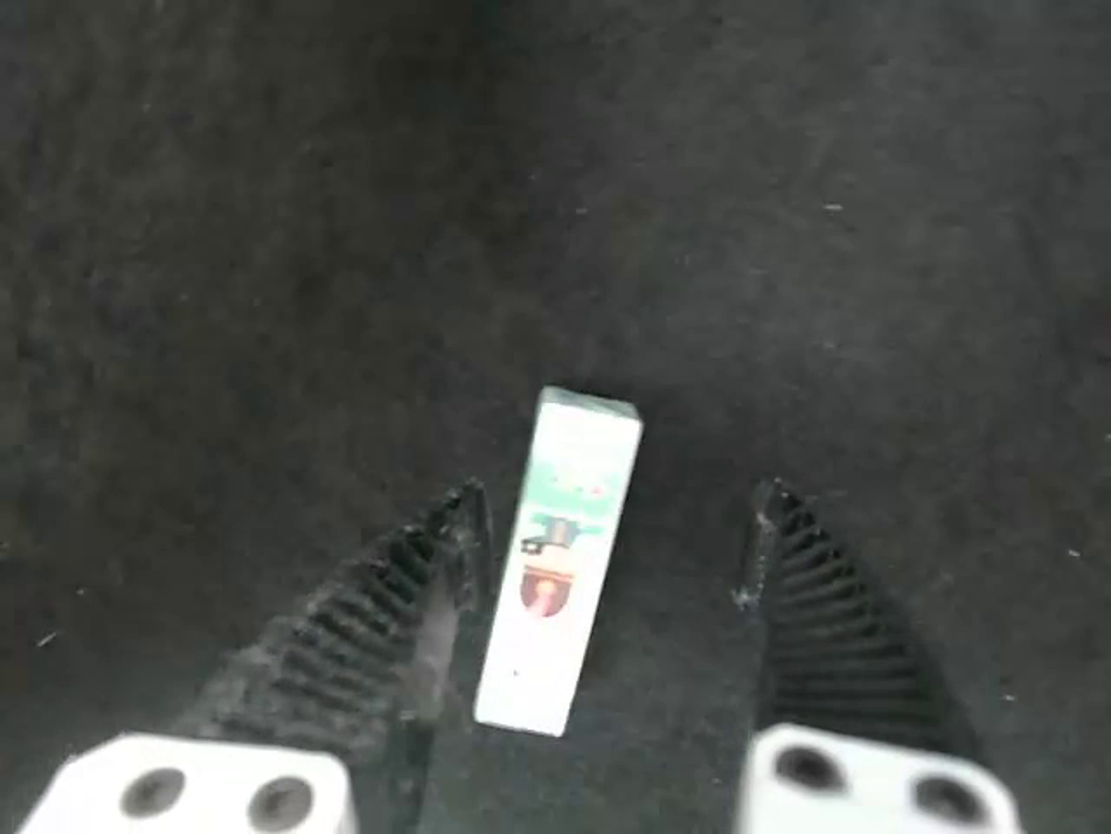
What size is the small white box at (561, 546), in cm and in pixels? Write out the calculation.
Actual span ≈ 6.7 cm
Endpoints: (522, 730), (594, 398)
Span in pixels = √((594 − 522)² + (730 − 398)²) = 340 px
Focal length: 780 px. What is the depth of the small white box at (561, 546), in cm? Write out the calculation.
Distance = focal length × actual span / span in pixels = 780 × 6.7 / 340 = 15.4 cm
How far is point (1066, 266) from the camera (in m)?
0.137
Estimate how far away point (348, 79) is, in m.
0.133
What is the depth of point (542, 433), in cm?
13.7
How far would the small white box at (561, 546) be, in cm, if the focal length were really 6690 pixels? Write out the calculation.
Distance = focal length × actual span / span in pixels = 6690 × 6.7 / 340 = 131.8 cm
